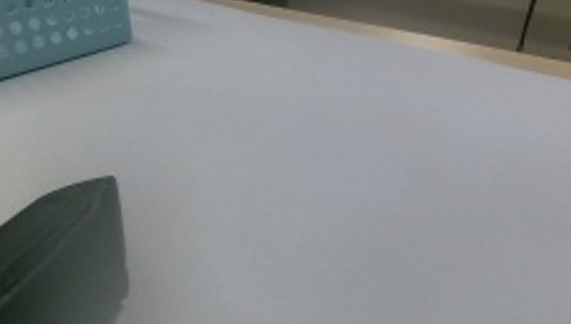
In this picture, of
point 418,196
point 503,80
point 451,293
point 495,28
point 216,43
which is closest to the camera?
point 451,293

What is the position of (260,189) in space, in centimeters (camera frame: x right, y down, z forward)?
(-1.3, 1.5, 29.2)

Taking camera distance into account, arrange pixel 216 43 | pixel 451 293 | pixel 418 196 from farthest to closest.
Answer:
pixel 216 43 > pixel 418 196 > pixel 451 293

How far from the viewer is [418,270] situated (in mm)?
229

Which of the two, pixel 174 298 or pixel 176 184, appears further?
pixel 176 184

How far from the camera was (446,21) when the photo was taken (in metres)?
1.545

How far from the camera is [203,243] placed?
0.834 feet

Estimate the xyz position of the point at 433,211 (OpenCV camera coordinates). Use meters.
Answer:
(0.075, 0.025, 0.265)

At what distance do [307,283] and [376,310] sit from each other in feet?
0.105

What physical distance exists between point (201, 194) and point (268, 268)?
0.072 metres

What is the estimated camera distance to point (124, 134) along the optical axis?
0.356m

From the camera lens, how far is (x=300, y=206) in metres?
0.276

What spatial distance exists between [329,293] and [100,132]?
0.209m

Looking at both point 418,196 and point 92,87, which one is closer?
point 418,196

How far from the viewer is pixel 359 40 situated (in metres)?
0.499

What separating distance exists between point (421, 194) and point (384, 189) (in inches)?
0.78

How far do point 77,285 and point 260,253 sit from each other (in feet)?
0.567

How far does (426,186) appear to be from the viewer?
0.284 metres

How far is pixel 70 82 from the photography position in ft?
1.439

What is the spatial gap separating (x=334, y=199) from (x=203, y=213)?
6.7 centimetres

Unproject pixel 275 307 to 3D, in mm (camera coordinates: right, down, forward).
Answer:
(-4, 59, 216)

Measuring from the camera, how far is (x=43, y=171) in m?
0.319

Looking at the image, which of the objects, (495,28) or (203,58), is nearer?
(203,58)
